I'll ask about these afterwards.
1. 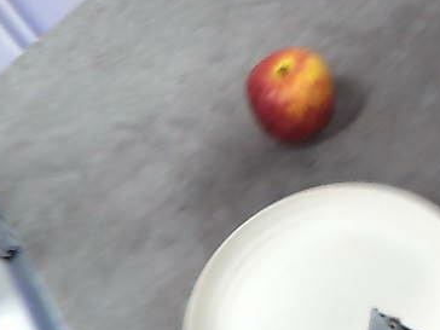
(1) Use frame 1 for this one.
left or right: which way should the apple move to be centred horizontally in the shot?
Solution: left
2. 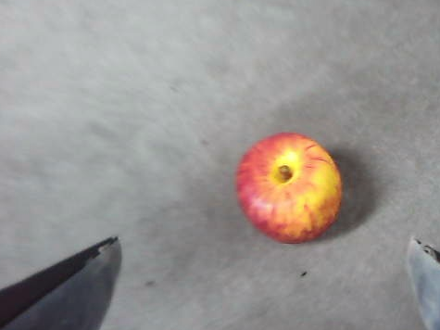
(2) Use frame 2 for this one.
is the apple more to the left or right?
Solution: right
